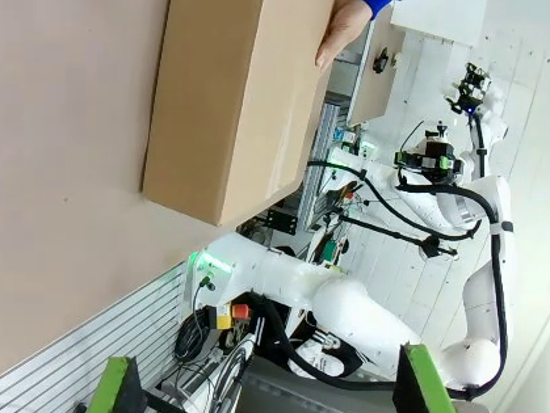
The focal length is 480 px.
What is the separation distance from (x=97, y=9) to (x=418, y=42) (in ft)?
10.373

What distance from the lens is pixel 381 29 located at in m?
1.980

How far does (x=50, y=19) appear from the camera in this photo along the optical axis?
312 millimetres

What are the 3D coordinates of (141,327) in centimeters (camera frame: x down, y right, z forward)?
(24.5, -26.9, 91.6)

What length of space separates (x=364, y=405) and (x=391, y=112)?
2.215m

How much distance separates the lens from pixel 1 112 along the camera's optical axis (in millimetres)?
300

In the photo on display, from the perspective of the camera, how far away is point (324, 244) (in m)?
2.262

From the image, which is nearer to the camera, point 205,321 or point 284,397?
point 205,321

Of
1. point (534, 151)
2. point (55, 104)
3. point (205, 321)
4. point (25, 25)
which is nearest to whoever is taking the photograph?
point (25, 25)

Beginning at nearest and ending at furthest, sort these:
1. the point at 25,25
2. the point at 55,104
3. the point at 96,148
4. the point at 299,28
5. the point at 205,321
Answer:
the point at 25,25, the point at 55,104, the point at 96,148, the point at 299,28, the point at 205,321

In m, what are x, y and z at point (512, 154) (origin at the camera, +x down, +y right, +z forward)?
(-0.372, 1.679, 3.067)

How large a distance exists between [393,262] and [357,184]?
1.213 metres

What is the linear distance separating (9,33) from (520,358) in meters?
4.120

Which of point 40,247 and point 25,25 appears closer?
point 25,25

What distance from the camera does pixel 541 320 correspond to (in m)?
3.309

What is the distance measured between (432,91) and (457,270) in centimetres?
132.8

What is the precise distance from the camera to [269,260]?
1.043 metres

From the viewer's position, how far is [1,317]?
358mm

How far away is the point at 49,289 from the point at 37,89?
0.193 meters

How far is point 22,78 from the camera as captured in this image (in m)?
0.309

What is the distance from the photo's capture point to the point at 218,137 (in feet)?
1.506

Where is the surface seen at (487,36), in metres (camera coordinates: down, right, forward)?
(-1.167, 1.478, 2.919)

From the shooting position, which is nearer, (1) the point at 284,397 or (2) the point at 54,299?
(2) the point at 54,299
